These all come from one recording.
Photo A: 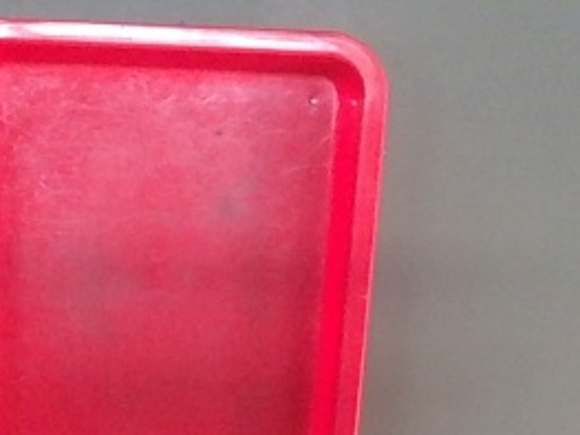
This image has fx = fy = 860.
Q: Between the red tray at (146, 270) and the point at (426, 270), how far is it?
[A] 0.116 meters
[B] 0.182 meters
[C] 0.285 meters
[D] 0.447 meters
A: [B]
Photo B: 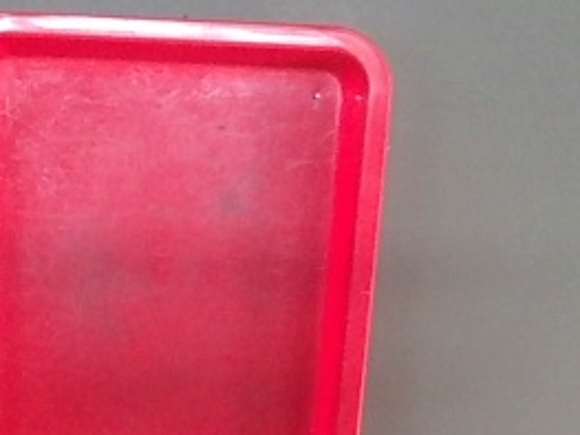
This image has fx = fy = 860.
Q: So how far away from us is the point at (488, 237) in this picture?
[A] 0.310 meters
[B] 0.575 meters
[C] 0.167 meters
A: [B]
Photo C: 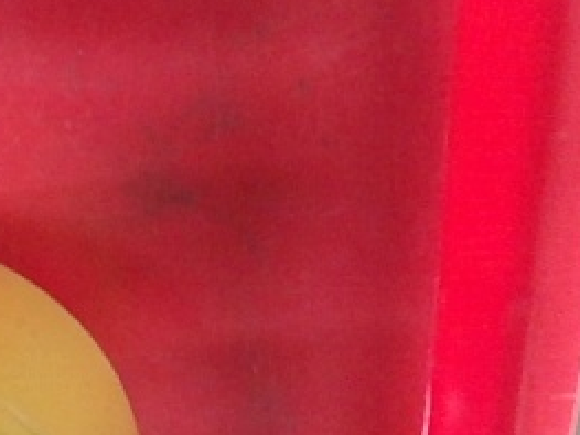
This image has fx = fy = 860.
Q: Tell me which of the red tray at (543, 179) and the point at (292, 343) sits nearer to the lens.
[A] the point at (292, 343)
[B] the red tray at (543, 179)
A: [B]
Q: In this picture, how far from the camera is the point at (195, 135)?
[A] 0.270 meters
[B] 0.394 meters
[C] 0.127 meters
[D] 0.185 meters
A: [D]
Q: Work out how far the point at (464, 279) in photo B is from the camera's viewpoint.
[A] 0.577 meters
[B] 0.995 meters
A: [A]
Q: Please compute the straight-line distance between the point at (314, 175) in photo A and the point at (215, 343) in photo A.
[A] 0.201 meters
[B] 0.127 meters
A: [B]
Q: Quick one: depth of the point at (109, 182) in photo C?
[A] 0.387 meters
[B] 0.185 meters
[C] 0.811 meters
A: [B]
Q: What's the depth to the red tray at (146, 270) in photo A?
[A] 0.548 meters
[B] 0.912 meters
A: [A]
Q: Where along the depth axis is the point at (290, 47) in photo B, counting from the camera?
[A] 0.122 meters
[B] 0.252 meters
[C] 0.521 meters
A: [C]
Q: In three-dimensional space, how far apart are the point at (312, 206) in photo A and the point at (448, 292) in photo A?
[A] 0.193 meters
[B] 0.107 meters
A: [B]
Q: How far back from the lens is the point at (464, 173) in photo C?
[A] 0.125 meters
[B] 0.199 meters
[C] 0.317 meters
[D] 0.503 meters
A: [B]
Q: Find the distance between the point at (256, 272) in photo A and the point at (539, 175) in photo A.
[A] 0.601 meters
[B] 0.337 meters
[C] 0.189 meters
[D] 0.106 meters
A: [C]
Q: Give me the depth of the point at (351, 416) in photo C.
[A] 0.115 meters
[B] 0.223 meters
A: [B]
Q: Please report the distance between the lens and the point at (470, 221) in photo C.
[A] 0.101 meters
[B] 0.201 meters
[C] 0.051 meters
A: [B]
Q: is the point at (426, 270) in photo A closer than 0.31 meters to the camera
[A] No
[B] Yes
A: [A]
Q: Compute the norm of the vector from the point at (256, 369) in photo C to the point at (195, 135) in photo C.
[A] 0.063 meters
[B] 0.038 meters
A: [A]
